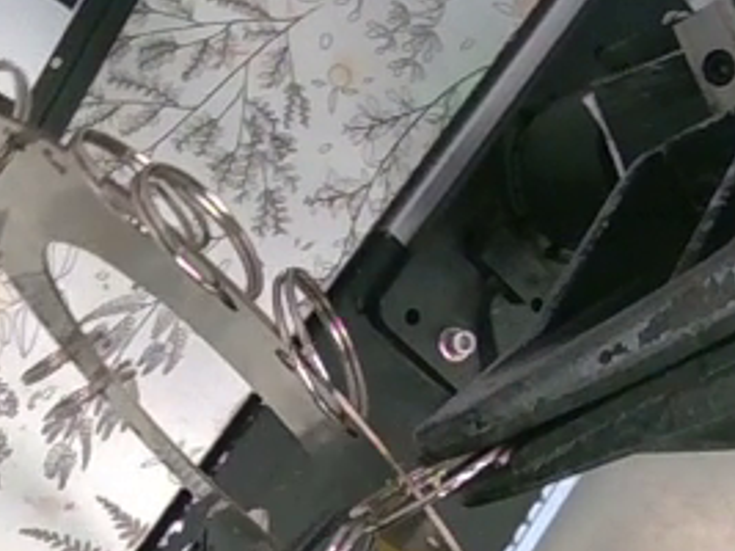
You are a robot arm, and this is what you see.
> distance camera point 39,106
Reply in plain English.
39.0 cm from the camera.
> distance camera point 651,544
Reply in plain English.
50.5 cm from the camera.
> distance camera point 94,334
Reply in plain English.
40.9 cm from the camera.
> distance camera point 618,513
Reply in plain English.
49.9 cm from the camera.
